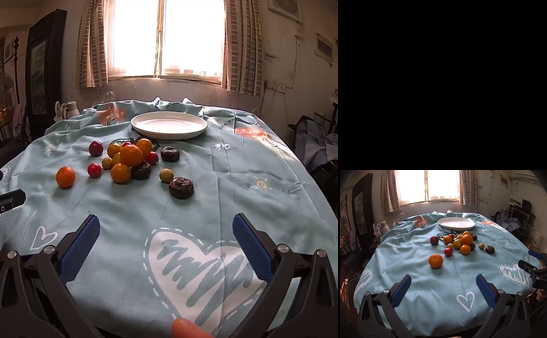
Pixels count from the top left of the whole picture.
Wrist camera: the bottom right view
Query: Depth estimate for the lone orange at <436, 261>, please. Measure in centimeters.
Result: 23.1 centimeters
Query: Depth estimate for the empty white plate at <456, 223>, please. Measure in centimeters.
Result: 55.5 centimeters
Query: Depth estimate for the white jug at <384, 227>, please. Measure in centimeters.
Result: 80.7 centimeters
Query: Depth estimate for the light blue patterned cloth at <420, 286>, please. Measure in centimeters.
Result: 19.0 centimeters
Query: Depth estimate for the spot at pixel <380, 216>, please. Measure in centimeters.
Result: 104.2 centimeters
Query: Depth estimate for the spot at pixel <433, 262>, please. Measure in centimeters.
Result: 23.0 centimeters
